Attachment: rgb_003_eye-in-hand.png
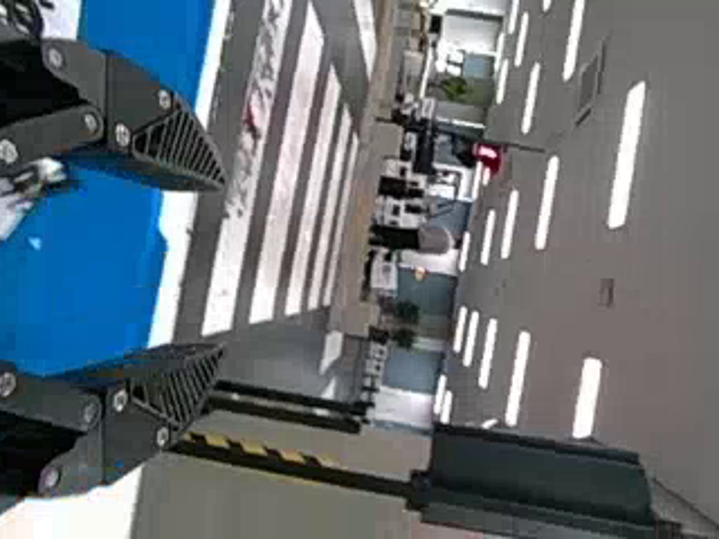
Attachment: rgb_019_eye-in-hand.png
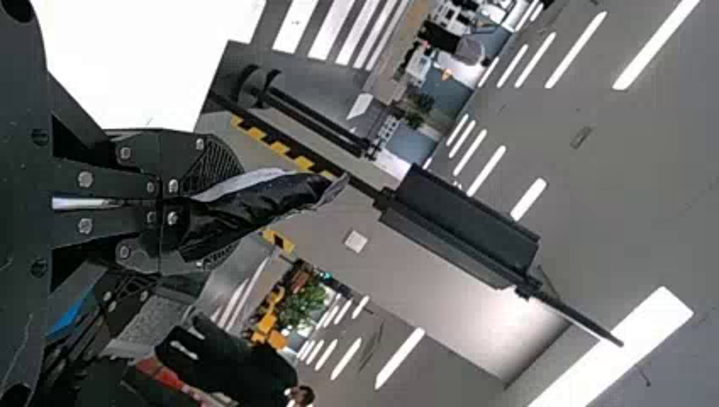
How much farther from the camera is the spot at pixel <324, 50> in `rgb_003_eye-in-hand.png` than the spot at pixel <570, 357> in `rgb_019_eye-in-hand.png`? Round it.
5 ft
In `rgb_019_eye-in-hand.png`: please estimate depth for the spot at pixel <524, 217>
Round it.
13 ft
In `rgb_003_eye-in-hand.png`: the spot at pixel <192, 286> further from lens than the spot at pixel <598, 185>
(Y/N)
N
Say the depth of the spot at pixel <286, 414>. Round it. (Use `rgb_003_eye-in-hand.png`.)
7 ft
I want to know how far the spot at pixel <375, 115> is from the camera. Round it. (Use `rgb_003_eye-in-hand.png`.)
22 ft
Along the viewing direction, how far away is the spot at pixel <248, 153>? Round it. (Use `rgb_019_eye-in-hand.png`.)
8 ft
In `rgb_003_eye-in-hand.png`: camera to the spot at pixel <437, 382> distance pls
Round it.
37 ft
